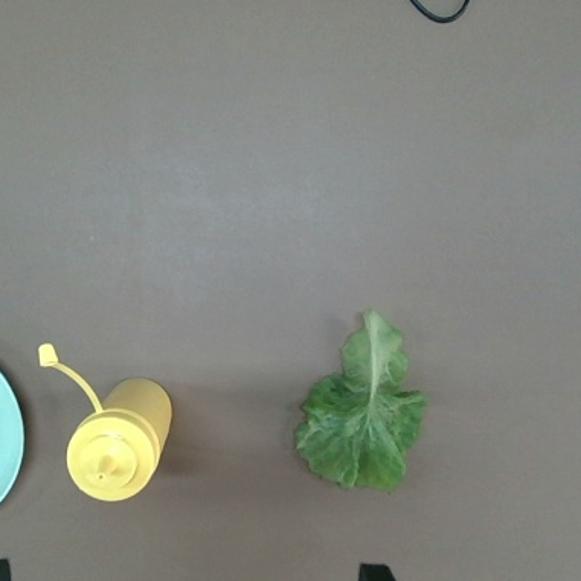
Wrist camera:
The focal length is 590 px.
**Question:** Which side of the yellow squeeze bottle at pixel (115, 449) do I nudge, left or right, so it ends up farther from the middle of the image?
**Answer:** right

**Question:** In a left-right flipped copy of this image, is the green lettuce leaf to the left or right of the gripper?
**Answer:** left

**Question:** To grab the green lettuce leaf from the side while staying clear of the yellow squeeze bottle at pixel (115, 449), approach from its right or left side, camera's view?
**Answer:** right

